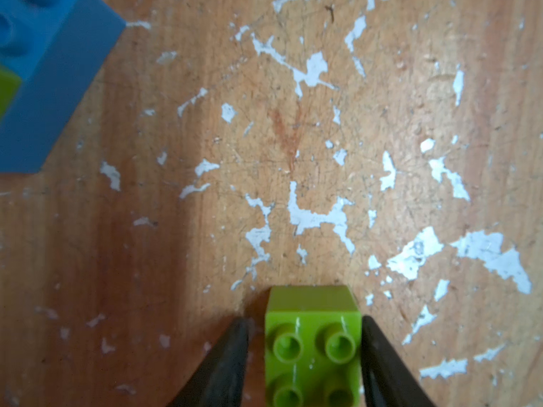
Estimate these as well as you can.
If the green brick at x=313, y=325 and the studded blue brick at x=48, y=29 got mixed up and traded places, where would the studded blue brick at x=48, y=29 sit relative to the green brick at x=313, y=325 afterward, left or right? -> right
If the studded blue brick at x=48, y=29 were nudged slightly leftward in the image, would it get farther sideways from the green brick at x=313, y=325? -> yes
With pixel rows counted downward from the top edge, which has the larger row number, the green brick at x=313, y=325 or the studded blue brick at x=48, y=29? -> the green brick
